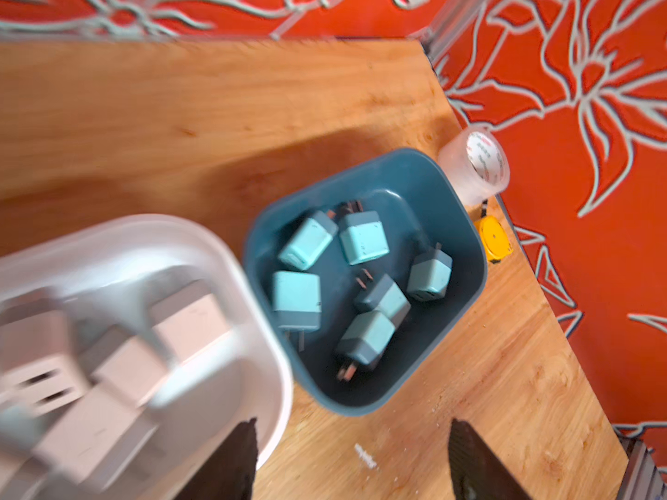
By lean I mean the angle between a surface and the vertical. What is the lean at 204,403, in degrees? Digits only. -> 89
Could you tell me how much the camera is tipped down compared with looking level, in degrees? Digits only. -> 58
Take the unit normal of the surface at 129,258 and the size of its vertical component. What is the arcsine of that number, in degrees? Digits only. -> 12
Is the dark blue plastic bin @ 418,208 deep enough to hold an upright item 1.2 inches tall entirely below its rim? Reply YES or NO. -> YES
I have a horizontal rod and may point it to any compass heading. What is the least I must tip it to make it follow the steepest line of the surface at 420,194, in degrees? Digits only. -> 85
